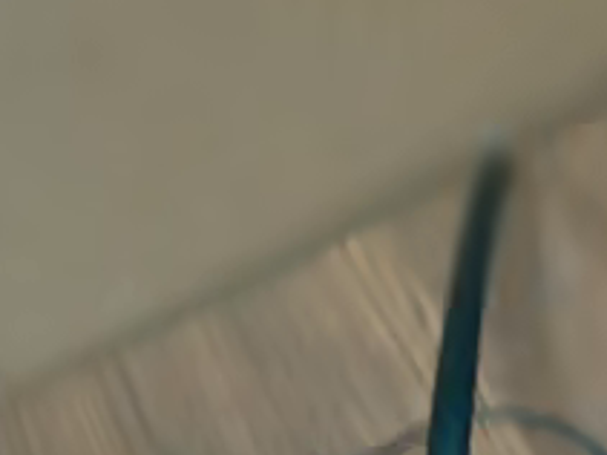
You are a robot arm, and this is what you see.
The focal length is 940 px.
Measure the spot at 432,159 to the spot at 473,4, straight line. (in inches) Reply in plain English.
Answer: Close to 4.5in.
Which sits further from the lens, the spot at 312,122 or the spot at 1,90? Reply in plain English.
Answer: It's the spot at 312,122.
Please tell me the depth of the spot at 61,61 as seen from the camera. (in inches) Reply in plain English.
Answer: About 15.6in.
What's the camera's distance to the spot at 395,260, in inches? Reply in plain English.
Answer: It's roughly 21.7in from the lens.
From the camera, how far is the spot at 487,375, in inches? Reply in plain English.
Answer: Looks like 19.8in.
What distance separates the spot at 473,4 from the camera, in inches? Reply in plain English.
Answer: 18.7in.
From the spot at 487,375, how far is the spot at 61,61, in inches? Reply in plain English.
Answer: About 10.5in.
